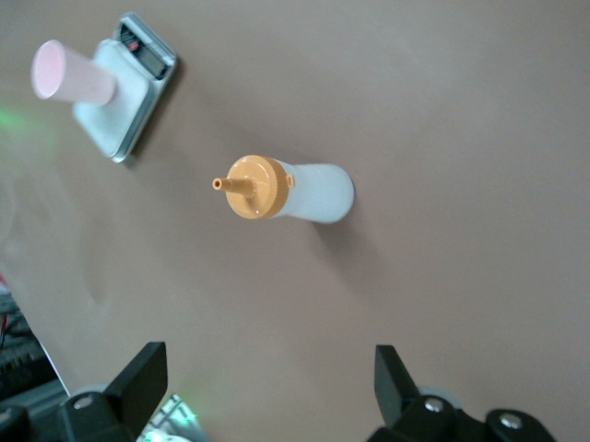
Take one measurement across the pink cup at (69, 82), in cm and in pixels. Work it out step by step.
Physical size: about 6.8 cm
Opposite edges: (60, 99), (84, 57)
Size in pixels = sqrt((84 - 60)^2 + (99 - 57)^2) = 48 px
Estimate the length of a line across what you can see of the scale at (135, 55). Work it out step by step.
Physical size: about 20.1 cm
Opposite edges: (92, 139), (152, 30)
Size in pixels = sqrt((152 - 92)^2 + (139 - 30)^2) = 124 px
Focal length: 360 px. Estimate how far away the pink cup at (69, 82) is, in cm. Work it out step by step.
Distance = focal length * physical size / size in pixels = 360 * 6.8 / 48 = 51.0 cm
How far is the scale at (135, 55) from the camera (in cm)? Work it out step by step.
Distance = focal length * physical size / size in pixels = 360 * 20.1 / 124 = 58.4 cm
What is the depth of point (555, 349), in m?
0.330
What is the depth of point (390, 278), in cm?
40.2
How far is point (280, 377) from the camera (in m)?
0.477
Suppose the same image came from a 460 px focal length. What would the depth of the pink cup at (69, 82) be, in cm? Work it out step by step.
Distance = focal length * physical size / size in pixels = 460 * 6.8 / 48 = 65.2 cm
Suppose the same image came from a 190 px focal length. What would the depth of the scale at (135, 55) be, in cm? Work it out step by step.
Distance = focal length * physical size / size in pixels = 190 * 20.1 / 124 = 30.8 cm
